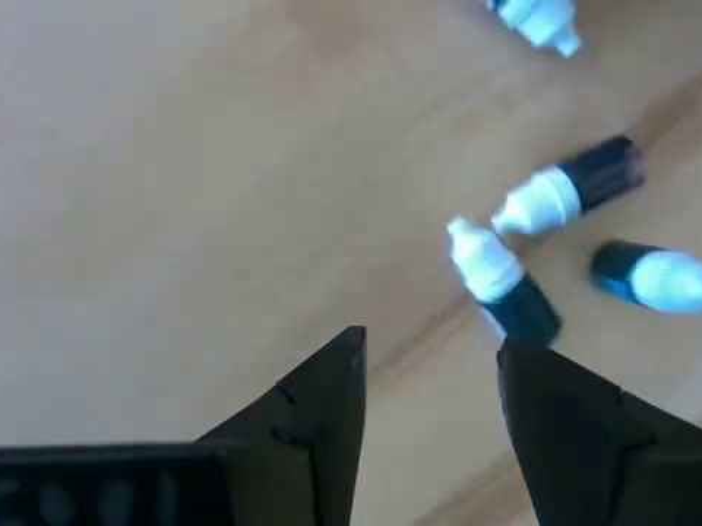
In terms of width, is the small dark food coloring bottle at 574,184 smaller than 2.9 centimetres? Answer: yep
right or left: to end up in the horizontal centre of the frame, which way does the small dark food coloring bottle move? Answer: left
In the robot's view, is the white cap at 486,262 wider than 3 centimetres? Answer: nope
